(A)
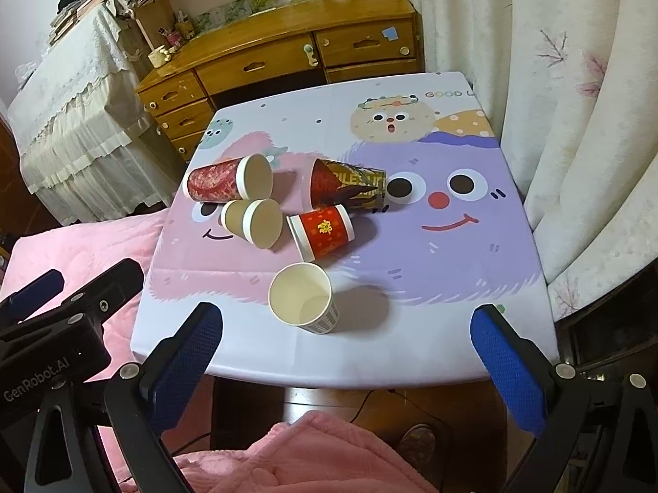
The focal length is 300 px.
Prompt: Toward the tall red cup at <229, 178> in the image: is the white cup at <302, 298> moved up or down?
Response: up

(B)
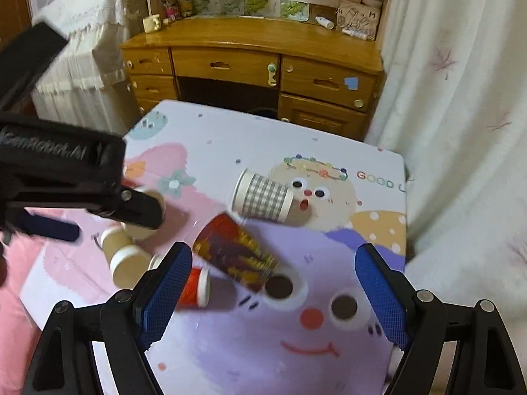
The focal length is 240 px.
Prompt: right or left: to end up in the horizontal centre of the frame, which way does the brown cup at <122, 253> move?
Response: right

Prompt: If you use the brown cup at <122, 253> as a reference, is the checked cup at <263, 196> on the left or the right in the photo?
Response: right

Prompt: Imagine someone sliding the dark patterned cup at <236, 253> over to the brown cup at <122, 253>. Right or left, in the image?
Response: left

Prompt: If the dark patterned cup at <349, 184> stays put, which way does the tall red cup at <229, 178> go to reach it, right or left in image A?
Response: right

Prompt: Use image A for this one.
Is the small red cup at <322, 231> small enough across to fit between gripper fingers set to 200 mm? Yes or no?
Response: yes

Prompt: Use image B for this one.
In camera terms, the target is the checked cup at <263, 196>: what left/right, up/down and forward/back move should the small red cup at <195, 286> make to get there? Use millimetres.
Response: right: 101 mm; up: 130 mm; forward: 115 mm

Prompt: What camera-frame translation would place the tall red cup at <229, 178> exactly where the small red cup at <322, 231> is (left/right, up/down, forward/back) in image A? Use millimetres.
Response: right: 173 mm; down: 91 mm; back: 67 mm

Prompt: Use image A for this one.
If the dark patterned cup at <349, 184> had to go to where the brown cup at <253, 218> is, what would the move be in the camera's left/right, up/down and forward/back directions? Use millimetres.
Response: left: 153 mm; down: 53 mm; back: 9 mm

